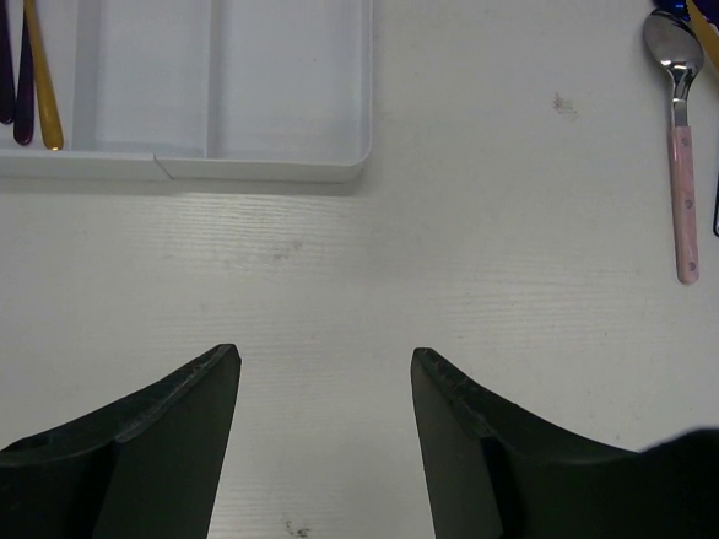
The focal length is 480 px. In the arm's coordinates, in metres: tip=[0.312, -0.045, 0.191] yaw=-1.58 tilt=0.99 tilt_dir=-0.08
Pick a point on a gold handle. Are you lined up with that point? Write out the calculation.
Gold handle: at (41, 74)
Spot straight below the gripper: (304, 353)
Error right in the image ≈ -0.176 m
Error up in the image ≈ 0.180 m
Image right, in the arm's axes = (cos(yaw), sin(yaw)) = (cos(-1.58), sin(-1.58)) = (-0.009, -1.000)
Image up, in the arm's axes = (-sin(yaw), cos(yaw)) = (1.000, -0.009)
Move = error right × image right + error up × image up = -0.176 × (-0.009, -1.000) + 0.180 × (1.000, -0.009) = (0.182, 0.174) m
Target = tip + move = (0.312, -0.045) + (0.182, 0.174) = (0.494, 0.129) m
Distance to move = √(0.182² + 0.174²) = 0.252 m
Lined up (within 0.02 m)? 0.252 ≥ 0.02, so no
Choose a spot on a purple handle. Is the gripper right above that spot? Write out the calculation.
Purple handle: at (4, 63)
Spot straight below the gripper: (304, 353)
Error right in the image ≈ -0.199 m
Error up in the image ≈ 0.186 m
Image right, in the arm's axes = (cos(yaw), sin(yaw)) = (cos(-1.58), sin(-1.58)) = (-0.009, -1.000)
Image up, in the arm's axes = (-sin(yaw), cos(yaw)) = (1.000, -0.009)
Move = error right × image right + error up × image up = -0.199 × (-0.009, -1.000) + 0.186 × (1.000, -0.009) = (0.188, 0.197) m
Target = tip + move = (0.312, -0.045) + (0.188, 0.197) = (0.500, 0.152) m
Distance to move = √(0.188² + 0.197²) = 0.272 m
Lined up (within 0.02 m)? 0.272 ≥ 0.02, so no
